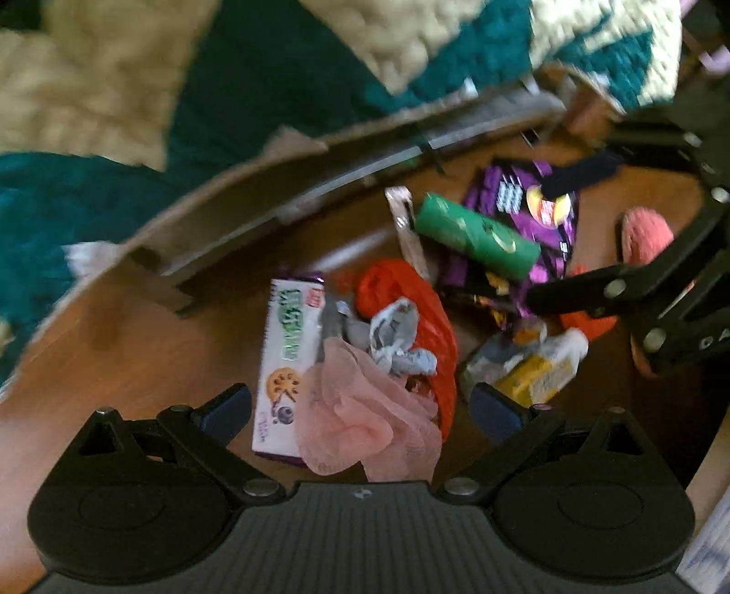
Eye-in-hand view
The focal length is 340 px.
- I need to know: is the cookie box @ [285, 361] over 700 millimetres from the camera? Reply YES or NO.
- NO.
- How far away does the brown wood floor @ [137, 357] sit from the point where this was shot? Reply in plain English.
- Approximately 339 millimetres.
- Which sits in front relative to the camera, the red plastic bag @ [431, 326] or the crumpled gray wrapper @ [397, 338]? Reply in plain English.
- The crumpled gray wrapper is nearer.
- distance the purple snack bag @ [539, 215] and the red plastic bag @ [431, 326]
Reply in plain English.
- ~193 millimetres
- What's the z-distance of the purple snack bag @ [539, 215] from the camera? Reply in plain English.
- 361 millimetres, roughly.
- How far does the crumpled gray wrapper @ [397, 338] sit from the brown wood floor @ [137, 357]? Reply in plain English.
- ~304 millimetres
- What's the z-distance of the point at [383, 137] from the camera? Reply in plain English.
- The camera is 298 millimetres from the point at [383, 137].
